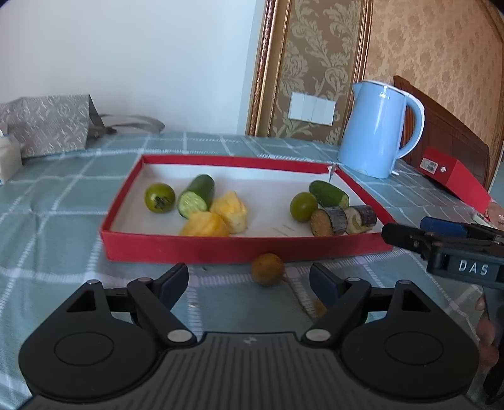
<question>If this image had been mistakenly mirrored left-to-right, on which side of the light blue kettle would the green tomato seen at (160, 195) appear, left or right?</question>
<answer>right</answer>
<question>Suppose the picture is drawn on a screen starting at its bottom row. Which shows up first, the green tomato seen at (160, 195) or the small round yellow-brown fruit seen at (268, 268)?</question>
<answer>the small round yellow-brown fruit</answer>
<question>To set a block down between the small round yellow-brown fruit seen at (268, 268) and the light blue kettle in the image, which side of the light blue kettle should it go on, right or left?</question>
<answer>left</answer>
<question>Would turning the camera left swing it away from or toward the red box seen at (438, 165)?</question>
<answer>away from</answer>
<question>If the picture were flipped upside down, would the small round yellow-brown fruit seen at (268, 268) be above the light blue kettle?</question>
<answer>yes</answer>
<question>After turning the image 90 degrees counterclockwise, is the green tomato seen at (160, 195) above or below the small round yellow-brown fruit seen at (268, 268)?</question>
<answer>below</answer>
